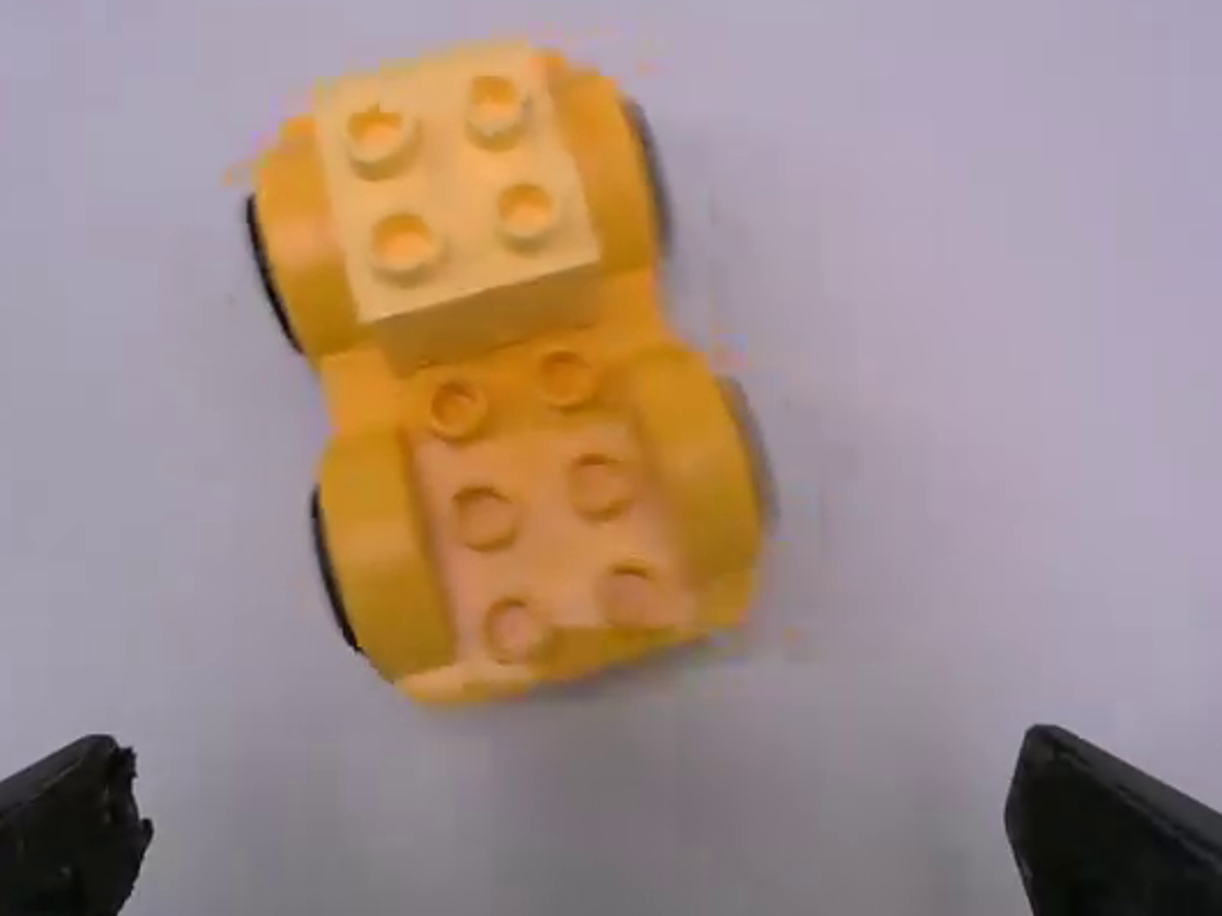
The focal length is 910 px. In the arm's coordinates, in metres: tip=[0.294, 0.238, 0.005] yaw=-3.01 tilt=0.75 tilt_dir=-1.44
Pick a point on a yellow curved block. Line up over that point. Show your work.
Yellow curved block: at (546, 518)
Spot straight below the gripper: (573, 768)
Error right in the picture ≈ -0.004 m
Error up in the picture ≈ 0.034 m
Picture right, in the arm's axes = (cos(yaw), sin(yaw)) = (cos(-3.01), sin(-3.01)) = (-0.991, -0.131)
Picture up, in the arm's axes = (-sin(yaw), cos(yaw)) = (0.131, -0.991)
Move = error right × picture right + error up × picture up = -0.004 × (-0.991, -0.131) + 0.034 × (0.131, -0.991) = (0.008, -0.033) m
Target = tip + move = (0.294, 0.238) + (0.008, -0.033) = (0.302, 0.205) m
Length of the move = √(0.008² + (-0.033)²) = 0.034 m
Lined up to begin with (within 0.02 m)? 0.034 ≥ 0.02, so no
